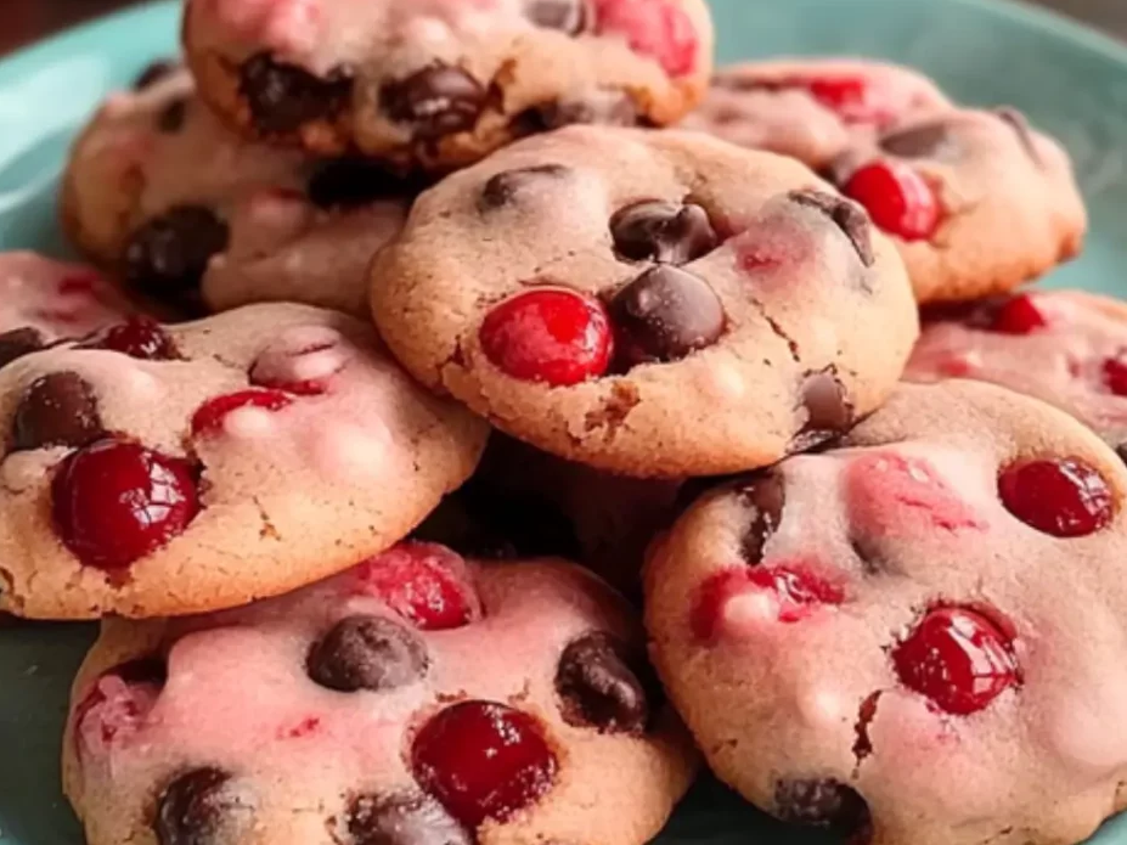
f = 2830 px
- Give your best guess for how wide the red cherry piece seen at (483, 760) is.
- Probably around 0.6 inches.
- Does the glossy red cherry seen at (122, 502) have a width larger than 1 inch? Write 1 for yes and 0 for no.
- 0
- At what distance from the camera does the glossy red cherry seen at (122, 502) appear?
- 11.6 inches or so.
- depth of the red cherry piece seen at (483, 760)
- The depth is 11.4 inches.
